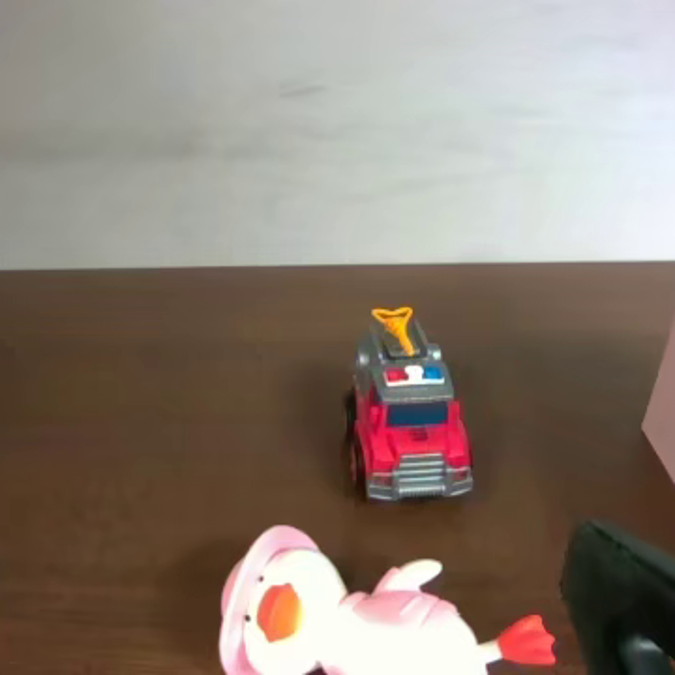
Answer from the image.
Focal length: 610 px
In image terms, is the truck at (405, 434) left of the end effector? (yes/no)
no

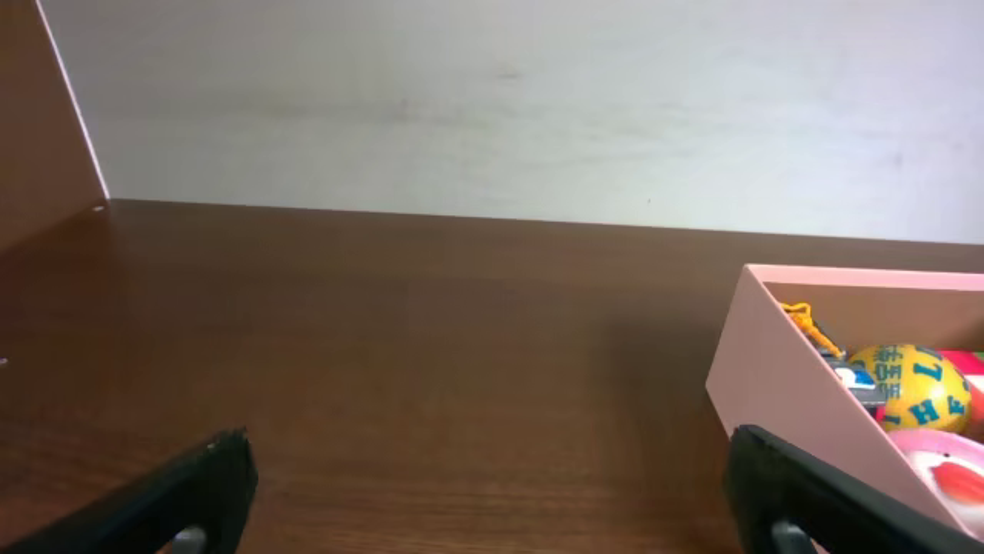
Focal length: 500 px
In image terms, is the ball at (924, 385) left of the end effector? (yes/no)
no

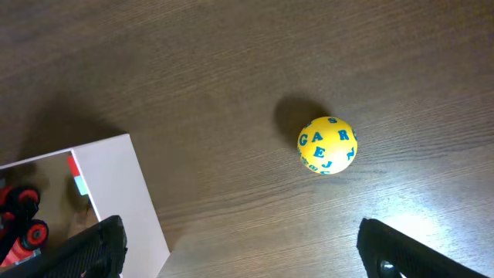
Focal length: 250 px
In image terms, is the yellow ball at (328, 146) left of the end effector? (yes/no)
no

